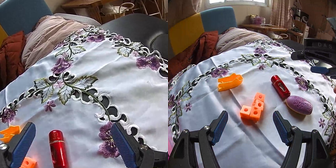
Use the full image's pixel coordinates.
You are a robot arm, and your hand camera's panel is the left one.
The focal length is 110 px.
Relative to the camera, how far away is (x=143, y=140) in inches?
5.70

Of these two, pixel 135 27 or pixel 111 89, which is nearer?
pixel 111 89

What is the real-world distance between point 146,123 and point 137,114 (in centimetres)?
2.3

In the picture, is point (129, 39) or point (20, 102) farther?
point (129, 39)

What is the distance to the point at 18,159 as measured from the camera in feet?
0.19

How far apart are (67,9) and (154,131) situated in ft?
3.81

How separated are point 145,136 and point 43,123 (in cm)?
19.8

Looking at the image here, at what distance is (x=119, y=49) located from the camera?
0.29 m

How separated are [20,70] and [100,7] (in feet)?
2.69

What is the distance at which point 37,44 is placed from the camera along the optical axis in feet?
1.56

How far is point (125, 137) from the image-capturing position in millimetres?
84

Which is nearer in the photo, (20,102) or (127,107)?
(127,107)

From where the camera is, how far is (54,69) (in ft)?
1.03

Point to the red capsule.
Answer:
(58,149)

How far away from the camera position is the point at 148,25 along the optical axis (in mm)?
338

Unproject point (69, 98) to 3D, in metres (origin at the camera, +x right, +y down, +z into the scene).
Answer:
(-0.030, 0.031, 0.238)

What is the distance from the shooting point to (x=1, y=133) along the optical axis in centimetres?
19.9

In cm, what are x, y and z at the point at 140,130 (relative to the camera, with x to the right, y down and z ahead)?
(9.3, 7.3, 15.6)
